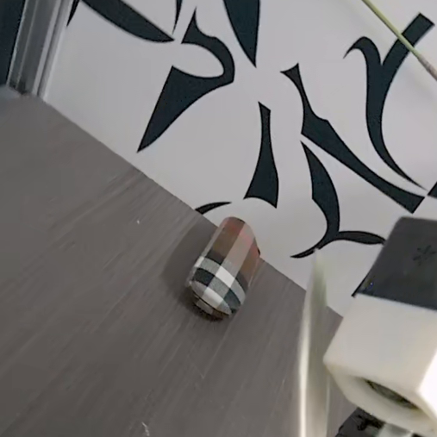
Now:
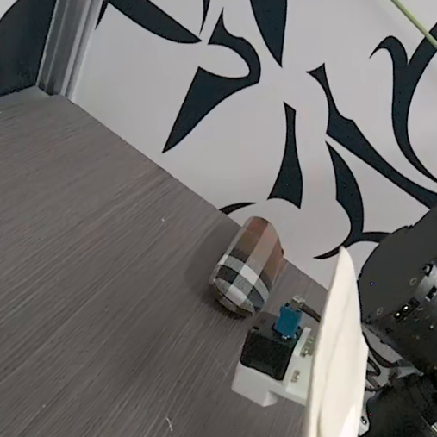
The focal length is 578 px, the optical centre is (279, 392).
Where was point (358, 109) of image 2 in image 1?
[332, 109]
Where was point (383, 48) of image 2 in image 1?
[356, 49]
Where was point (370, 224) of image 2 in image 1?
[346, 223]
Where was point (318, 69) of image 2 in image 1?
[292, 69]
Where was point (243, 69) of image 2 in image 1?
[217, 68]
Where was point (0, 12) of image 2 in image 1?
out of view
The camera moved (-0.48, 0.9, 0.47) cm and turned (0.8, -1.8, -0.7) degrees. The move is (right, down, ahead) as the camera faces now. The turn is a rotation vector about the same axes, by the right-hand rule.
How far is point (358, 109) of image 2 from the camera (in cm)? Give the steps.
Same point in image 1: (332, 109)
Lens distortion: small, but non-square pixels can throw off triangulation
Estimated depth ≈ 64.0 cm
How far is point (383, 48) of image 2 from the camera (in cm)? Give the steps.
Same point in image 1: (356, 49)
Lens distortion: small, but non-square pixels can throw off triangulation
Estimated depth ≈ 60.4 cm
